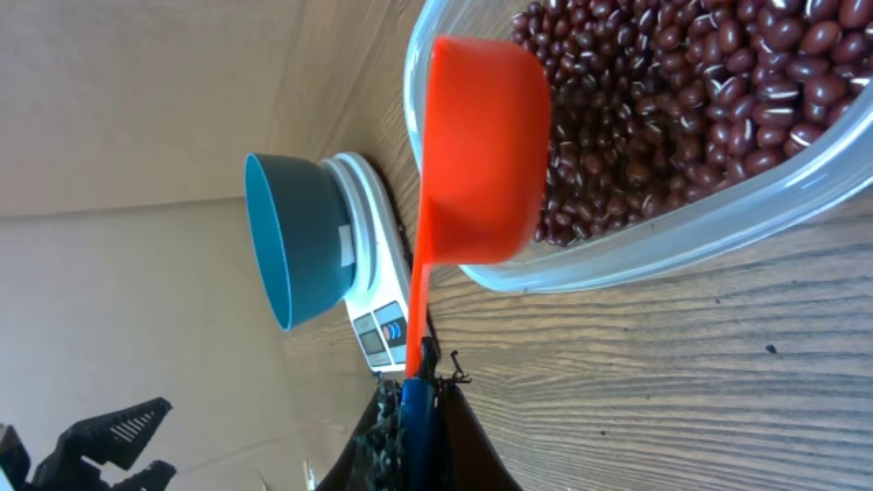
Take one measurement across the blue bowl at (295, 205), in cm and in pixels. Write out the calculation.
Actual size ~ 13.7 cm
Edge pixels: (286, 157), (317, 313)
Apparent size = sqrt((317 - 286)**2 + (313 - 157)**2) = 159 px
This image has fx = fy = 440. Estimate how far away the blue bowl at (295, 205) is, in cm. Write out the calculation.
Depth = focal length * actual size / apparent size = 440 * 13.7 / 159 = 37.9 cm
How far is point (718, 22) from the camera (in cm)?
11.5
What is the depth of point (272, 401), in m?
1.099
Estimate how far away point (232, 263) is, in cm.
113.1
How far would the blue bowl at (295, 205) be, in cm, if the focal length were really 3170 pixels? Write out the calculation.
Depth = focal length * actual size / apparent size = 3170 * 13.7 / 159 = 273.1 cm
